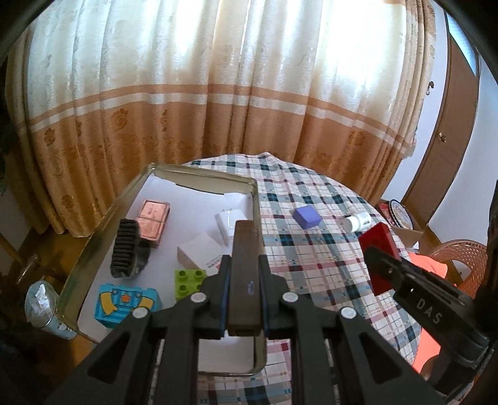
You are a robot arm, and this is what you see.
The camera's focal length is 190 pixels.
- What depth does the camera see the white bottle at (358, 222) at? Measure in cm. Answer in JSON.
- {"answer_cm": 31.1}
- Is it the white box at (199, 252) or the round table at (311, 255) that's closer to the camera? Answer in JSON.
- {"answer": "white box"}
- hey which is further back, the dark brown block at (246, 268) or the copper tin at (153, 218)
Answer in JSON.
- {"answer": "copper tin"}
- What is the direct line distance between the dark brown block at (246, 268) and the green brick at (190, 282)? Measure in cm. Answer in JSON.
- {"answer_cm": 8.8}
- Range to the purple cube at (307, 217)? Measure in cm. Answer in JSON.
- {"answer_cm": 31.3}
